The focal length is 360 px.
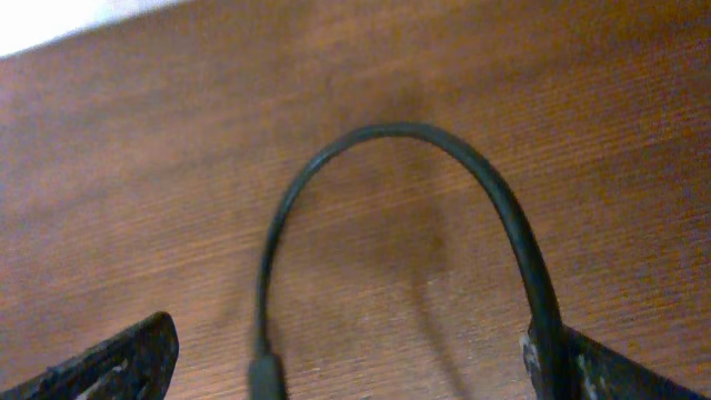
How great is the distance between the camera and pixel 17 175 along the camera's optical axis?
19.1 cm

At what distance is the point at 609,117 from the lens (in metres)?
0.161

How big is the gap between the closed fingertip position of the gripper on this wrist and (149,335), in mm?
48

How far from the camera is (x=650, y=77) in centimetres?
16.2

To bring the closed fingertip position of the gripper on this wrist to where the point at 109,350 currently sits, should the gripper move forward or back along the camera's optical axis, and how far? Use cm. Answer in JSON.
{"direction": "back", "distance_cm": 2.4}

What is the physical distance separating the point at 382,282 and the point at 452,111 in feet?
0.281

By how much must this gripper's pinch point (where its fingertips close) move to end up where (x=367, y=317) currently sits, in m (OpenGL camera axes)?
(0.007, -0.016, -0.061)

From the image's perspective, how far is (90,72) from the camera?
0.199 m

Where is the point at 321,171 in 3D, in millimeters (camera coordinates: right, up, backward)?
(-15, 13, -171)

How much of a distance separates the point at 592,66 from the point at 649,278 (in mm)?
97

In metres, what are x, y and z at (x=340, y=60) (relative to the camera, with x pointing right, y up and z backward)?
(-0.006, 0.070, -0.182)

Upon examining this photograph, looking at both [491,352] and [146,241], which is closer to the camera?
[491,352]

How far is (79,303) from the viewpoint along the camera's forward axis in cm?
17.2

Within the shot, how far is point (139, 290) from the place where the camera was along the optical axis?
0.559ft

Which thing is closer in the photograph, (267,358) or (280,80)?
(267,358)

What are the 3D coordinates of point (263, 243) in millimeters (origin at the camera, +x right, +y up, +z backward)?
(-41, -21, -168)

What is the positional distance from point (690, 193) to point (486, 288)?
95mm

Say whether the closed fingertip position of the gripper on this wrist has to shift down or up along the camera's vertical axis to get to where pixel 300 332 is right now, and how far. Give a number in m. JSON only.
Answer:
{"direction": "down", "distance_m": 0.024}

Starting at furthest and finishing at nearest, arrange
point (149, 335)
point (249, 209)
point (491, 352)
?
point (249, 209) → point (491, 352) → point (149, 335)

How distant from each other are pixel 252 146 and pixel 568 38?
0.161 meters

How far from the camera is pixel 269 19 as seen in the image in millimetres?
192

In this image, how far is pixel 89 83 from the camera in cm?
19.8

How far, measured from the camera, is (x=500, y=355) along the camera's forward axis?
14.6 cm

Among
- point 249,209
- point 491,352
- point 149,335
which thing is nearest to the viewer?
point 149,335

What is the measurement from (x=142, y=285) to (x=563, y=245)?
19.2 cm

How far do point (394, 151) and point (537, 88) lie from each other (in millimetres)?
73

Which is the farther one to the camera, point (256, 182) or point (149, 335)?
point (256, 182)
